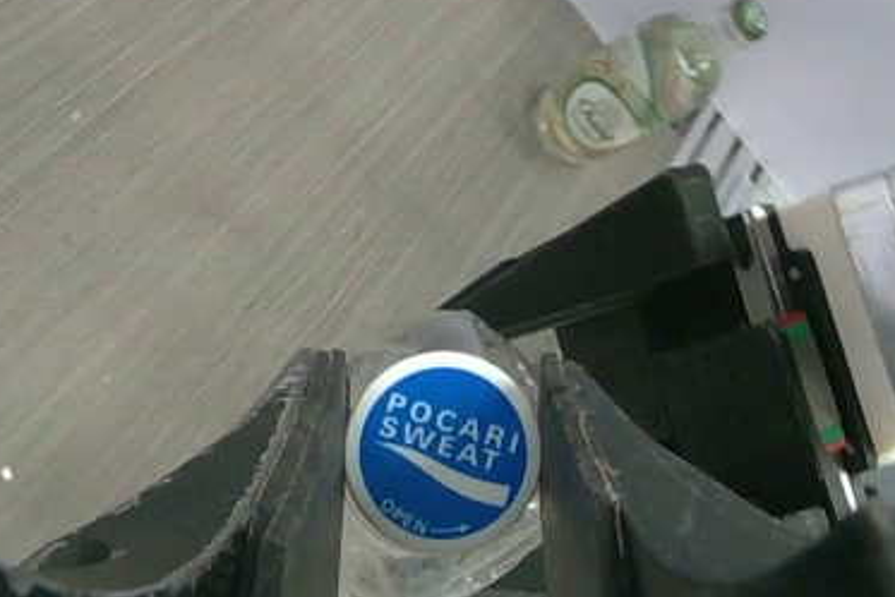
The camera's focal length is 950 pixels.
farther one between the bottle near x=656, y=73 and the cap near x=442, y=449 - the bottle
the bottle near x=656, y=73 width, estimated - 6.1cm
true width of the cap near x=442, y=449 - 2.0cm
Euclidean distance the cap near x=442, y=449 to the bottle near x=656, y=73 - 49.3cm
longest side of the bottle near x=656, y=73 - 16.6cm
